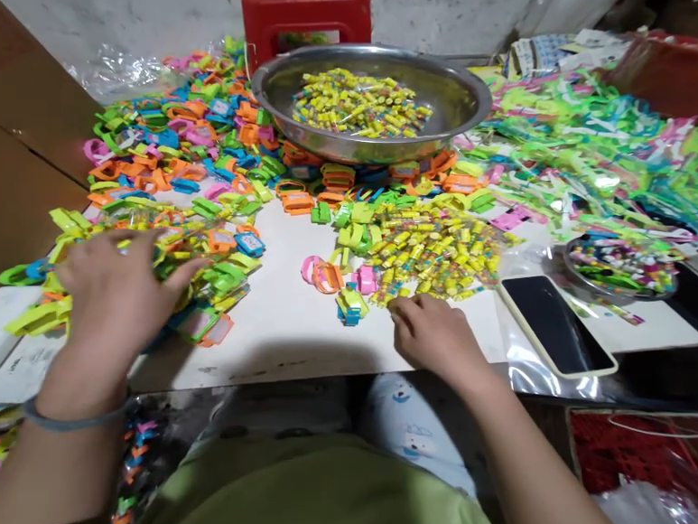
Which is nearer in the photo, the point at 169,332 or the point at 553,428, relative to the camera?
the point at 169,332

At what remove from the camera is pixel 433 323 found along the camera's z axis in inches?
13.11

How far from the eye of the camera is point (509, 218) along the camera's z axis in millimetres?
517

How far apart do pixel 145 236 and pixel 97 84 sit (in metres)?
0.883

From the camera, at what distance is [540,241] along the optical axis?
0.507 m

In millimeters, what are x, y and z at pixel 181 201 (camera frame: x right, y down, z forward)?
(-345, -167, 543)

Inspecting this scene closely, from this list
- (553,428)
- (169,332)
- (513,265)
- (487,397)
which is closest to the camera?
(487,397)

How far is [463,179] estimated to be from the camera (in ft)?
1.725

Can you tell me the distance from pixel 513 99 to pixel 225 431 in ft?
2.919

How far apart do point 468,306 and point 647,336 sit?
0.231m

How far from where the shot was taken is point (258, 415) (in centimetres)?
35.3

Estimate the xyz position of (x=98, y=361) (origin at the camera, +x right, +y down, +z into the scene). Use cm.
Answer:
(-17.9, 9.4, 19.6)

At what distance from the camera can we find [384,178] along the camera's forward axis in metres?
0.528

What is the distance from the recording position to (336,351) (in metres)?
0.372

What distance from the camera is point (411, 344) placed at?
339mm

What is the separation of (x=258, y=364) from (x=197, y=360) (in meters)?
0.084

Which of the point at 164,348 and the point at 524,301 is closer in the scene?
the point at 164,348

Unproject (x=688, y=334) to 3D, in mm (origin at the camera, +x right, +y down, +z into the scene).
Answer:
(456, 127, 422)

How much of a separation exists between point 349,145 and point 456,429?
55.5 centimetres

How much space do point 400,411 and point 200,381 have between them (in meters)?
0.265

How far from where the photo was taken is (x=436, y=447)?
0.355 m

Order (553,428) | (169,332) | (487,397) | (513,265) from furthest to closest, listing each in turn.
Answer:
(553,428) > (513,265) > (169,332) > (487,397)
